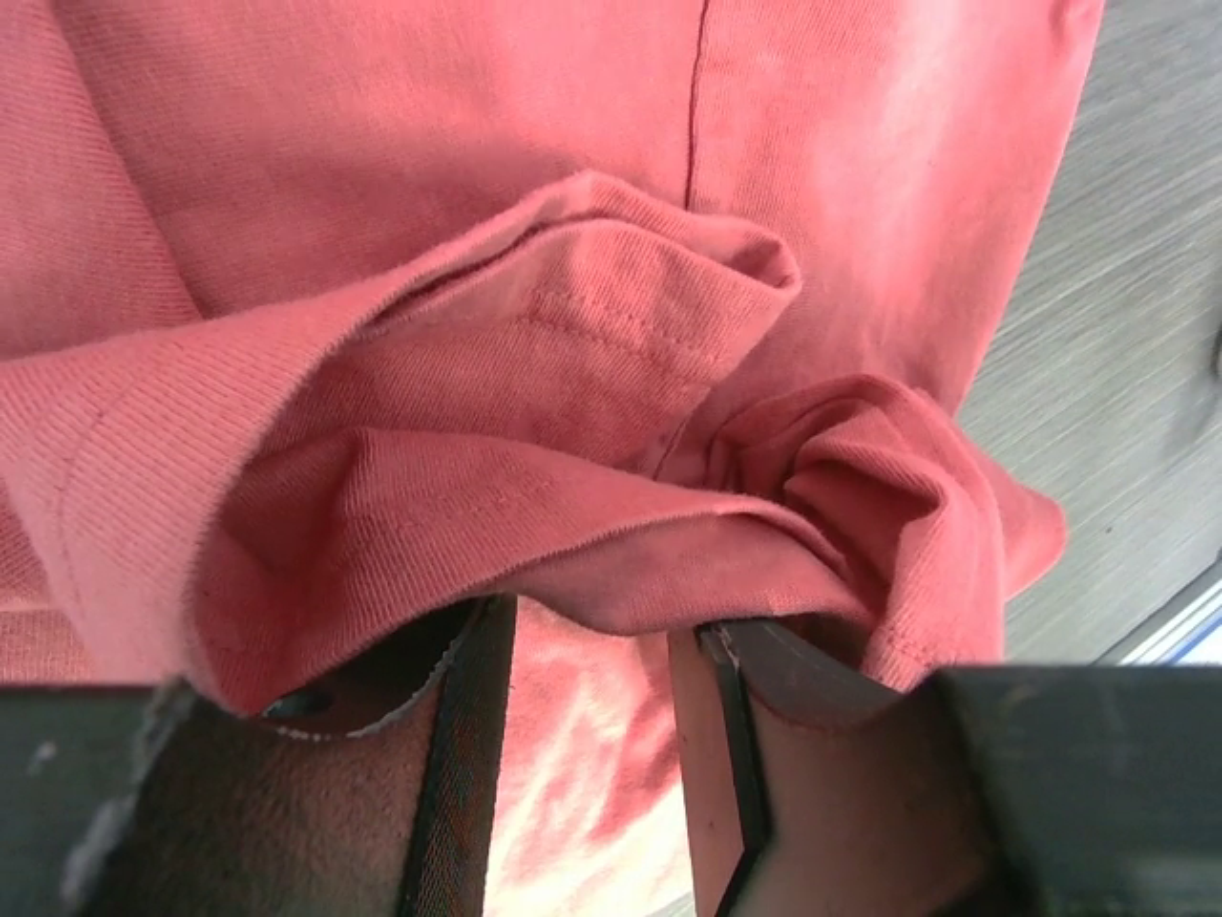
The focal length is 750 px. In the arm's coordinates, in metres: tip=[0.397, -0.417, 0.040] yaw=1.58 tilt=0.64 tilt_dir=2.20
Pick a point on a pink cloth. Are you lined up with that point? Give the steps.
Pink cloth: at (592, 310)
Spot straight below the gripper: (592, 551)
Error right in the picture ≈ -0.002 m
Error up in the picture ≈ 0.051 m
Picture right, in the arm's axes = (cos(yaw), sin(yaw)) = (cos(1.58), sin(1.58)) = (-0.009, 1.000)
Picture up, in the arm's axes = (-sin(yaw), cos(yaw)) = (-1.000, -0.009)
Move = error right · picture right + error up · picture up = -0.002 · (-0.009, 1.000) + 0.051 · (-1.000, -0.009) = (-0.051, -0.002) m
Goal = tip + move = (0.397, -0.417) + (-0.051, -0.002) = (0.346, -0.419) m
Length of the move = √((-0.051)² + (-0.002)²) = 0.051 m
Lined up (within 0.02 m)? 0.051 ≥ 0.02, so no
